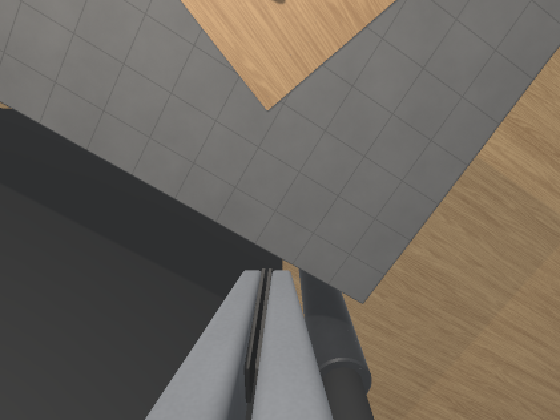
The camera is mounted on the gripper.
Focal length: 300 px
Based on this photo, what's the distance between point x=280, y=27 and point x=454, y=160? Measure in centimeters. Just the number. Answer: 26.3
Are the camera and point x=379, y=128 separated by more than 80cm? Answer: no
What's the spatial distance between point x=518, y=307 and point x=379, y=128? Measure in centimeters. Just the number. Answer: 161.9
